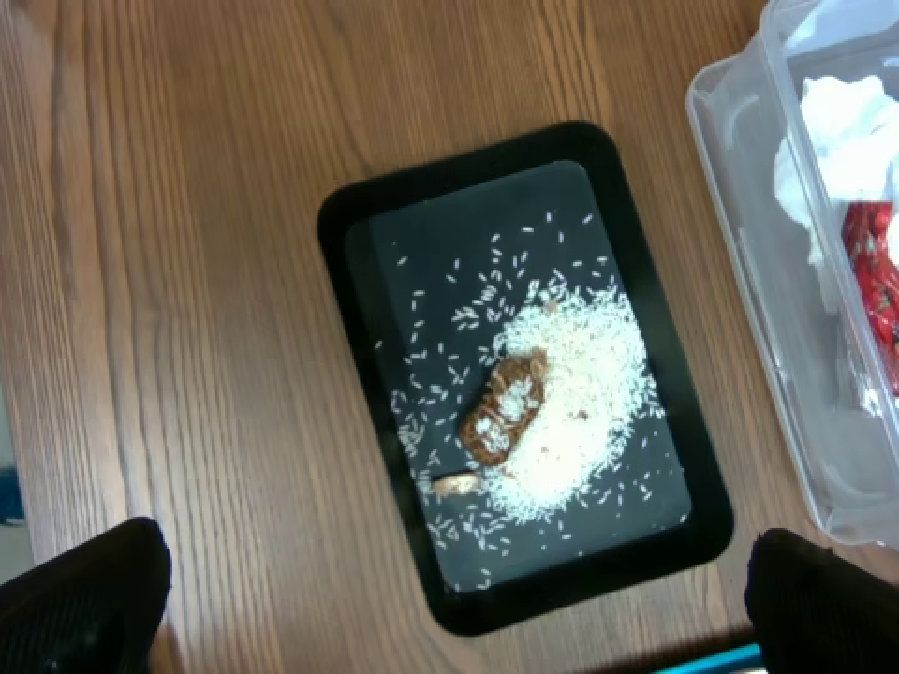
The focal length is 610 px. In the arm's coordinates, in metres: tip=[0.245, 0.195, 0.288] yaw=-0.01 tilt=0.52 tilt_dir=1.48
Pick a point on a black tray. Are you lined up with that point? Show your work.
Black tray: pixel (411, 221)
Where the gripper would land: (438, 422)
Error right in the image ≈ -0.019 m
Error up in the image ≈ 0.129 m
Image right, in the arm's axes = (cos(yaw), sin(yaw)) = (cos(-0.01), sin(-0.01)) = (1.000, -0.010)
Image up, in the arm's axes = (-sin(yaw), cos(yaw)) = (0.010, 1.000)
Move = error right × image right + error up × image up = -0.019 × (1.000, -0.010) + 0.129 × (0.010, 1.000) = (-0.018, 0.129) m
New position = tip + move = (0.245, 0.195) + (-0.018, 0.129) = (0.227, 0.324) m
Length of the move = √((-0.018)² + 0.129²) = 0.130 m
Lined up (within 0.02 m)? 0.130 ≥ 0.02, so no
